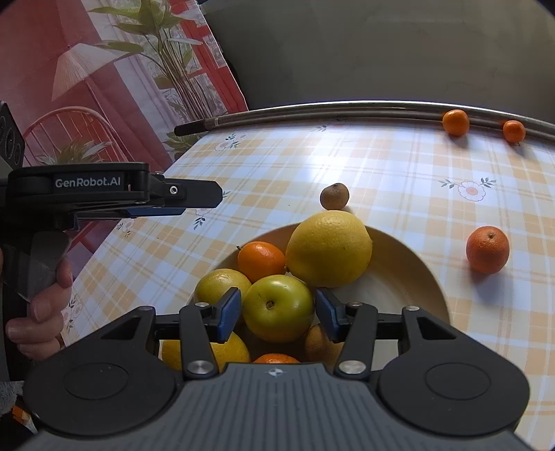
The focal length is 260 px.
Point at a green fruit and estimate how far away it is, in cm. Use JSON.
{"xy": [278, 307], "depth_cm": 12.8}
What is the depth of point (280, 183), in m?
0.31
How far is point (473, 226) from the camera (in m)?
0.18
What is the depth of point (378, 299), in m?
0.17
